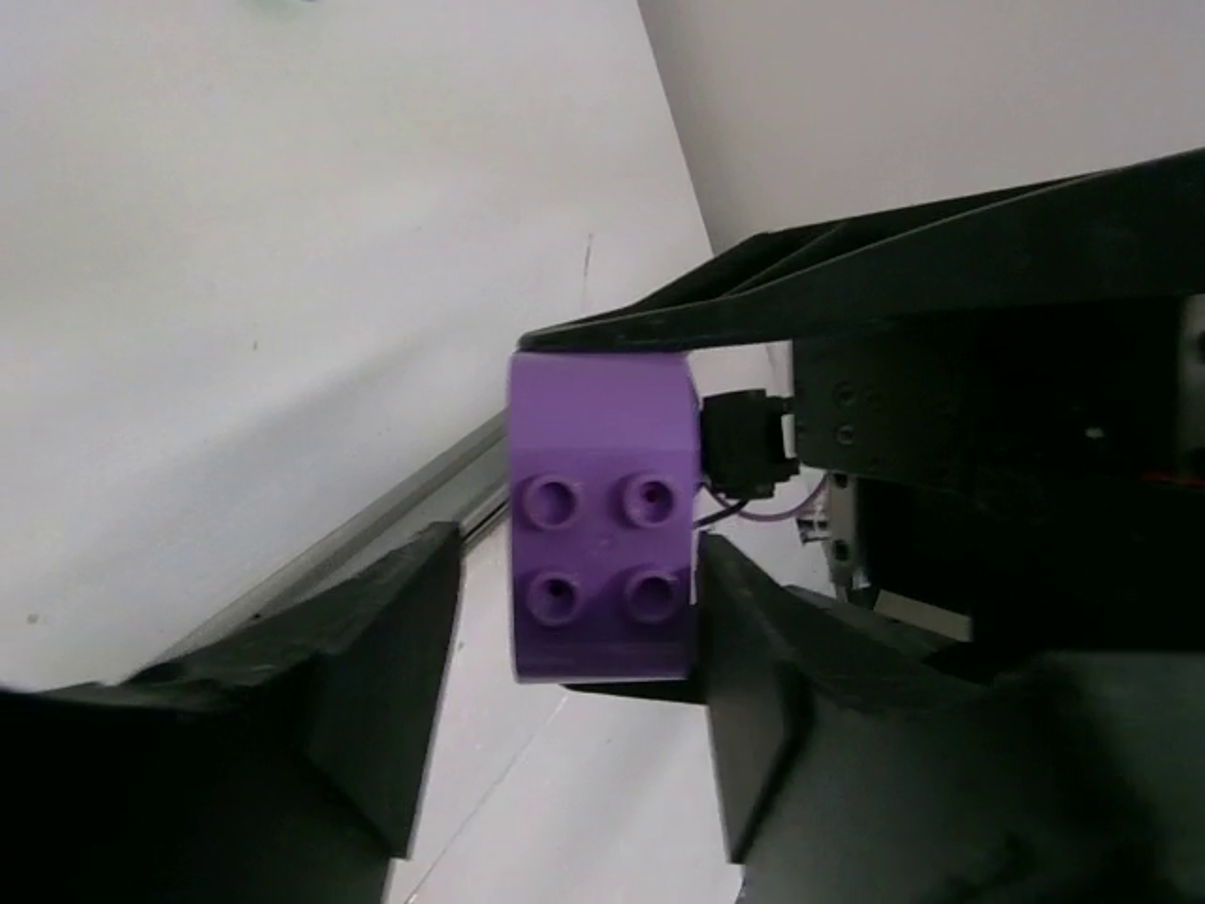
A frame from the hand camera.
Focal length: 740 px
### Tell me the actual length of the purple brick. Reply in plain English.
At its longest, the purple brick measures roughly 5.8 cm.

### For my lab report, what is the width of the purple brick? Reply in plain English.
To fit around the purple brick, the fingers should spread 3.0 cm.

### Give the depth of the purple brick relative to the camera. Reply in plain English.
Seen from the camera, the purple brick lies at a depth of 12.3 cm.

